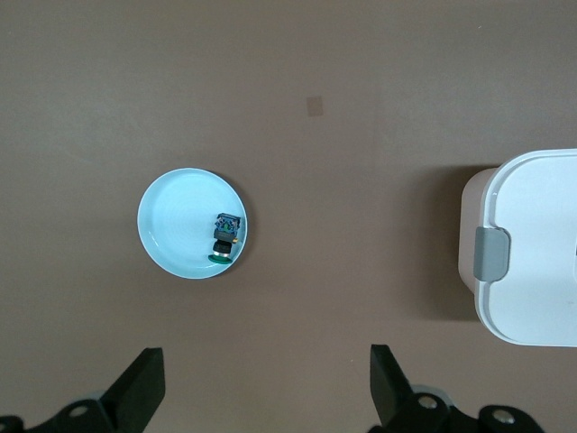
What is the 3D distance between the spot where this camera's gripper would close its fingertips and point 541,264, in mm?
390

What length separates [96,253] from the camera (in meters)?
0.613

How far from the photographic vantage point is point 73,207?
0.602 metres

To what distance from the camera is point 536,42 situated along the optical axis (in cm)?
50.6

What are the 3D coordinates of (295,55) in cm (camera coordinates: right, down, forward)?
(0.6, -25.3, 53.4)

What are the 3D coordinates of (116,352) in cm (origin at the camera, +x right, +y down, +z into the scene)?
(-32.3, 24.4, 64.1)

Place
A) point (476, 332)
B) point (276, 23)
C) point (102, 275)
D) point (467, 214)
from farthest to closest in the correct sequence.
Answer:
1. point (102, 275)
2. point (476, 332)
3. point (276, 23)
4. point (467, 214)

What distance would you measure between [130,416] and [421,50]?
0.571m

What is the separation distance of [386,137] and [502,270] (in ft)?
0.826

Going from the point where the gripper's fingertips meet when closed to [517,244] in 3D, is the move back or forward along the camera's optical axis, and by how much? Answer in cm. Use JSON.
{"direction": "forward", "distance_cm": 24.2}

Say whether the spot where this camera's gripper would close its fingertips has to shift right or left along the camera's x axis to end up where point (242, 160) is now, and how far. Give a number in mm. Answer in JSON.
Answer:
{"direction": "left", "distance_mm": 69}

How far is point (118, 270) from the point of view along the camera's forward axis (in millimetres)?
615

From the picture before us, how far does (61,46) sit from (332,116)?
452 millimetres

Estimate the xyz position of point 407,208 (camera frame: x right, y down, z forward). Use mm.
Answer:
(185, -19, 558)

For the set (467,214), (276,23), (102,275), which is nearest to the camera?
(467,214)

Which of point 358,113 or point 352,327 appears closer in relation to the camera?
point 358,113

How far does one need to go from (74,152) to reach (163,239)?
0.210 metres

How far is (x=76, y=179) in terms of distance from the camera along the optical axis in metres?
0.594

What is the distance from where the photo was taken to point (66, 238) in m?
0.613

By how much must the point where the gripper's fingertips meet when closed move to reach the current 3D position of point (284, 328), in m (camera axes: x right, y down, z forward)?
(-0.002, 0.126, 0.443)

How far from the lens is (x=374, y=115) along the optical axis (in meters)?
0.540

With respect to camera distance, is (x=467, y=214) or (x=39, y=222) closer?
(x=467, y=214)

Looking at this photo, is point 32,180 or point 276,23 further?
point 32,180

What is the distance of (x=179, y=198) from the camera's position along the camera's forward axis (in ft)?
1.906

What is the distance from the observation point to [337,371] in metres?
0.612

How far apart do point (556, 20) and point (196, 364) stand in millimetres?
790

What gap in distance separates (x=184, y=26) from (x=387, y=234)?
0.459 m
